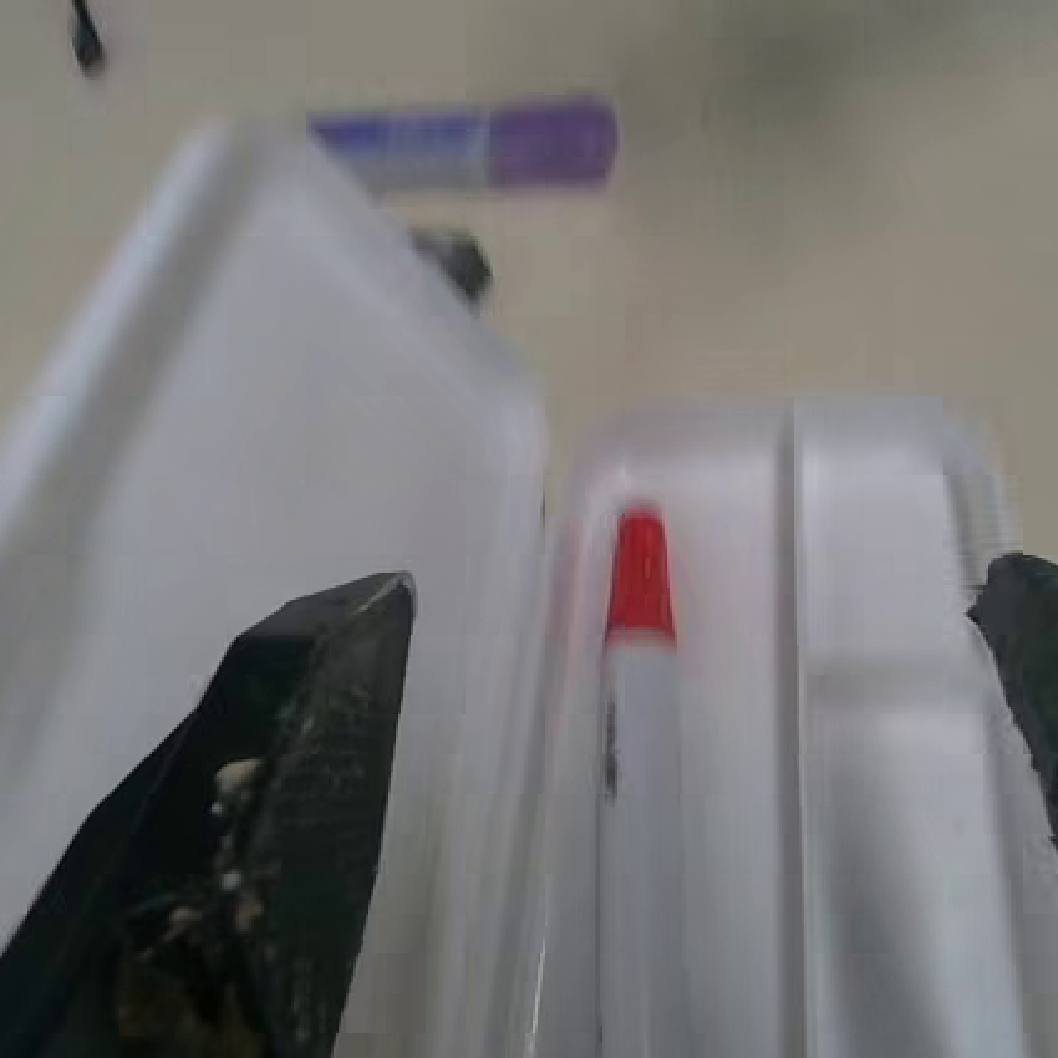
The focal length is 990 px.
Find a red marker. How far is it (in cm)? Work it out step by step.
Position in the image: (643, 912)
Opposite edges: (601, 810), (680, 810)
Apparent size = 680 - 601 = 79 px
Real size ~ 1.4 cm
Distance = focal length * real size / apparent size = 990 * 1.4 / 79 = 17.5 cm
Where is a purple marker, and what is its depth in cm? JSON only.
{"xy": [538, 143], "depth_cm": 29.2}
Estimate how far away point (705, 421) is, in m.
0.223
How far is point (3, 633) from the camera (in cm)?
10.5
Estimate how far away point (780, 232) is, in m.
0.259
